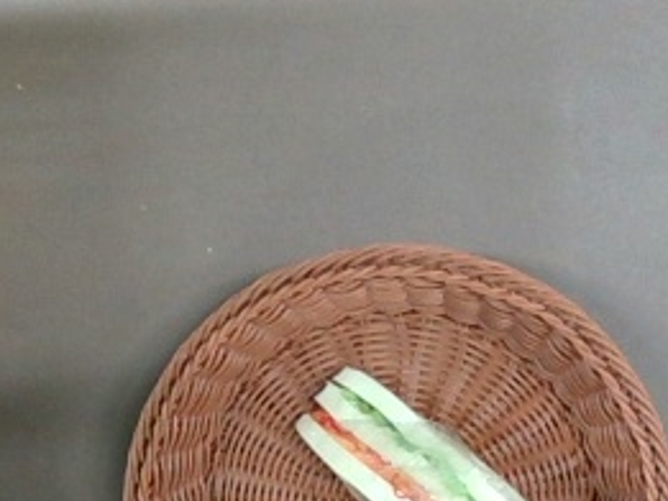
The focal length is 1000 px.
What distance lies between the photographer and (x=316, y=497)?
0.551m

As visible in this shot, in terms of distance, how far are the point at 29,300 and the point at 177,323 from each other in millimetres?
87

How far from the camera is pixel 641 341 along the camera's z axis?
0.551 meters

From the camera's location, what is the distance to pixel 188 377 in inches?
20.34

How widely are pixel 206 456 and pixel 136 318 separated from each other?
3.52 inches

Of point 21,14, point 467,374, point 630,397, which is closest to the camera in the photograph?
point 630,397

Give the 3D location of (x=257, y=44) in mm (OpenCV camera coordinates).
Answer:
(-41, -110, 568)

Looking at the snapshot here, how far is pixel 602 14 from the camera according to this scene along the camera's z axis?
1.813 feet

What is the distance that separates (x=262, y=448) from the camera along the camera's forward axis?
0.554 metres

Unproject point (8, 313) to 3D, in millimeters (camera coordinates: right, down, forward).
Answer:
(-187, 38, 581)

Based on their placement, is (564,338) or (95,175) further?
(95,175)

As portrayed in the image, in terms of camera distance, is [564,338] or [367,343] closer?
[564,338]

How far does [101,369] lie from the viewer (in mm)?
577

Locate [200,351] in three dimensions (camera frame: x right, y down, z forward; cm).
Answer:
(-6.8, 5.3, 51.3)

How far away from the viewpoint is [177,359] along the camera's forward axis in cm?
51.3

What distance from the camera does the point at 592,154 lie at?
55.3cm

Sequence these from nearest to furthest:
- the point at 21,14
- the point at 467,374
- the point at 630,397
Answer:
the point at 630,397
the point at 467,374
the point at 21,14

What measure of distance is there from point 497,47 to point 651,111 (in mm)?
90

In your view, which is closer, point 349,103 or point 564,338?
point 564,338

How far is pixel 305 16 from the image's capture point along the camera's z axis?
0.566 m

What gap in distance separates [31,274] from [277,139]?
0.529ft

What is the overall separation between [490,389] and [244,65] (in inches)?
8.82

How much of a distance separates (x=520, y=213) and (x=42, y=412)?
299 millimetres
